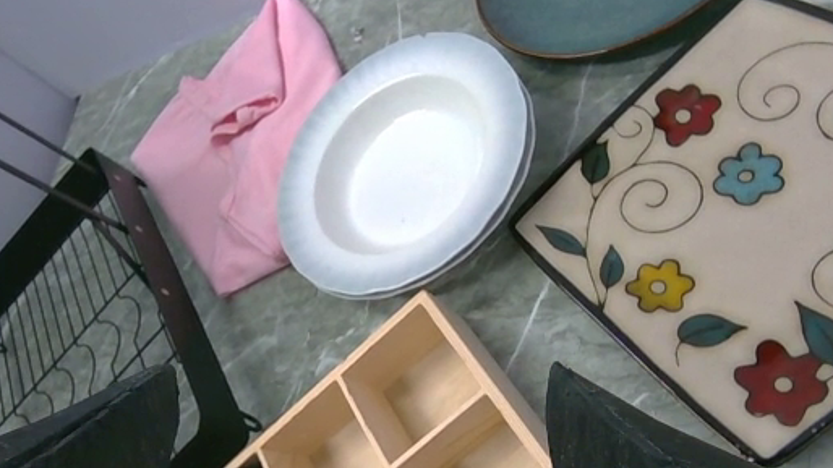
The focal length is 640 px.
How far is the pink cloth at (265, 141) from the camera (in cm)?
63.4
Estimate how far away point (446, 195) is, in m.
0.455
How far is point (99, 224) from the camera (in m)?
0.701
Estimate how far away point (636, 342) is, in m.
0.355
